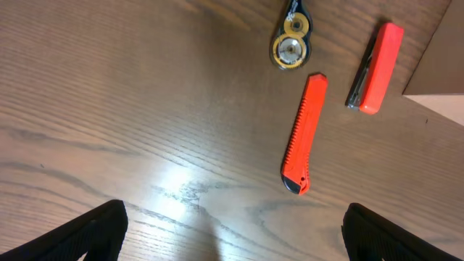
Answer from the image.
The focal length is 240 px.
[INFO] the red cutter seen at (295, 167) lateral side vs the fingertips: Right
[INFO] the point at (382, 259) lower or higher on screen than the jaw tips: Lower
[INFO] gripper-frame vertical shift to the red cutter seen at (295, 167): Down 9 cm
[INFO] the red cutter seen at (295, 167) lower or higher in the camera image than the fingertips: Higher
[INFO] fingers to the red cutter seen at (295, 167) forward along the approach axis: 17 cm
